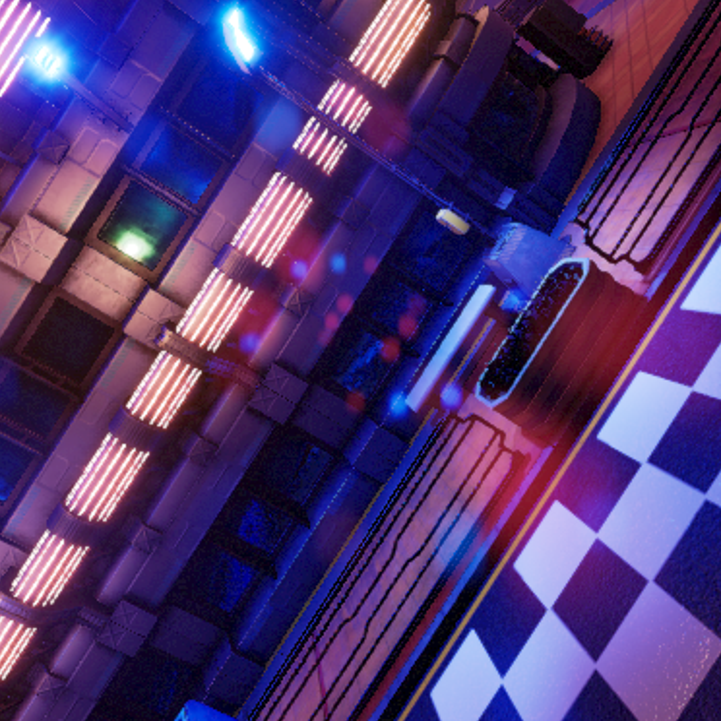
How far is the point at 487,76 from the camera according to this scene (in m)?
11.1

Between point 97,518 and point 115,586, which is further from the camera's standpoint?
point 115,586

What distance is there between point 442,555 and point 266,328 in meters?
4.93

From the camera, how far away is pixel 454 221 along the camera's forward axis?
10.0 metres

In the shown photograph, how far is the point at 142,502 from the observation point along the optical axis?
1139 centimetres

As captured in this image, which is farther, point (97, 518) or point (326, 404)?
point (326, 404)

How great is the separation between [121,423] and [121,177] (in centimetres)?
424

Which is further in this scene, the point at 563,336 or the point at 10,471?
the point at 10,471

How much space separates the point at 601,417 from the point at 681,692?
127 inches

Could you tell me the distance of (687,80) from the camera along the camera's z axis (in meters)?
9.81

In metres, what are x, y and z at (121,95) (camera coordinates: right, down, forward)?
(-3.93, -4.38, 9.97)

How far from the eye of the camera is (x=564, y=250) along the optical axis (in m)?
10.1

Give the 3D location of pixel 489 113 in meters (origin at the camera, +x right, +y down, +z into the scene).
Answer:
(2.55, -4.92, 11.96)

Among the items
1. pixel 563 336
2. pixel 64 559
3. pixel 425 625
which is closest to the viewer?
pixel 563 336

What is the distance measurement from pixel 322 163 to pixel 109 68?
3804mm

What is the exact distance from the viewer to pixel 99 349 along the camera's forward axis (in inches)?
446

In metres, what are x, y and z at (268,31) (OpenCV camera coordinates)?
(-1.53, -5.49, 9.99)

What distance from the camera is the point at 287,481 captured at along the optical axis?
40.5 feet

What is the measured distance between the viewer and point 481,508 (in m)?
8.43

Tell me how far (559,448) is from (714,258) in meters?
2.91

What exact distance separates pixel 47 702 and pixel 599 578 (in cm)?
1038

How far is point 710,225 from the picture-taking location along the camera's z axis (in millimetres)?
7549

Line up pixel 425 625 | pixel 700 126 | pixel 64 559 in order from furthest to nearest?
pixel 64 559, pixel 700 126, pixel 425 625
